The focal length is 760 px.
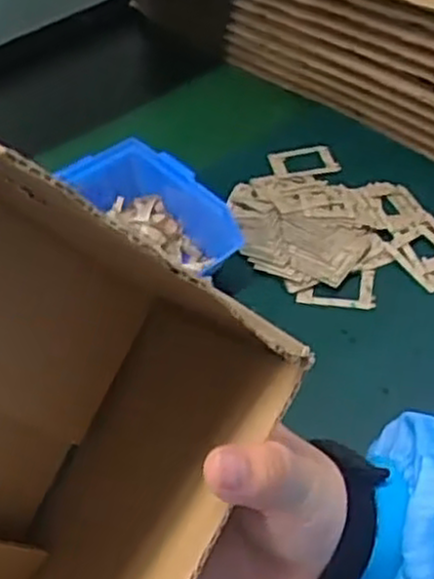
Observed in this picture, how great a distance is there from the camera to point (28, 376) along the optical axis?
0.309m

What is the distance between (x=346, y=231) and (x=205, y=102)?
238mm

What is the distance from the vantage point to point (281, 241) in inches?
22.32

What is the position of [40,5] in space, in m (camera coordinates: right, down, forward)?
(-0.230, -0.373, 1.025)

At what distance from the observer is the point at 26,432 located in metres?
0.316

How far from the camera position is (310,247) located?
55.4 cm

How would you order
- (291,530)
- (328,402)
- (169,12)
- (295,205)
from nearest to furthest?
(291,530) → (328,402) → (295,205) → (169,12)

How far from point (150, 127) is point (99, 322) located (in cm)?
39.3

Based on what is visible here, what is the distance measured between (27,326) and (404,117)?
1.417 ft

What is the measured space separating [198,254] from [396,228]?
5.95 inches

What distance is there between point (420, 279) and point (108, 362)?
0.292 meters

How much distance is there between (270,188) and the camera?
24.15 inches

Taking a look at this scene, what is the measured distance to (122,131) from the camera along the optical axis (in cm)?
68.6

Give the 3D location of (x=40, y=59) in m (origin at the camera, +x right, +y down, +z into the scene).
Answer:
(-0.197, -0.257, 0.872)

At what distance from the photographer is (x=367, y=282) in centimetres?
54.4

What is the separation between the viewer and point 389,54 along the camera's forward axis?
0.617m

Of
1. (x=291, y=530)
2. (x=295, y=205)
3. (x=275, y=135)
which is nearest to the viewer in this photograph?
(x=291, y=530)

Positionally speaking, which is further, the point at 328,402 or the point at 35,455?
the point at 328,402

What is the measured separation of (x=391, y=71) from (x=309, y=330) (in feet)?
0.814

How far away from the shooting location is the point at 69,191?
0.200m

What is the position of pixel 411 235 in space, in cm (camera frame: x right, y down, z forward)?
(14.6, -4.1, 56.4)

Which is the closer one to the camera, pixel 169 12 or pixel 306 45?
pixel 306 45

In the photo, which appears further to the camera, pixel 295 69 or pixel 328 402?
pixel 295 69
